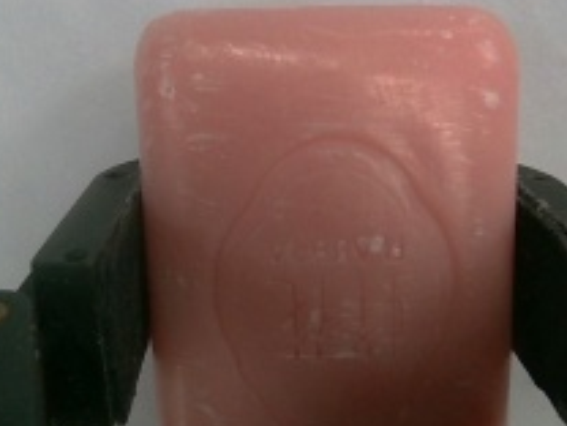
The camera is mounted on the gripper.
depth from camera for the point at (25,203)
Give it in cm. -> 10.5 centimetres
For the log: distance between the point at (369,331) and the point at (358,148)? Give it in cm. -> 2.4 centimetres
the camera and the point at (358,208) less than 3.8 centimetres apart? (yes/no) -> no
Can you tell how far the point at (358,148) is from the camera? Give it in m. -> 0.072 metres
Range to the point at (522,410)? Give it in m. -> 0.113 metres
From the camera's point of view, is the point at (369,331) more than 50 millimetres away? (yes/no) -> yes
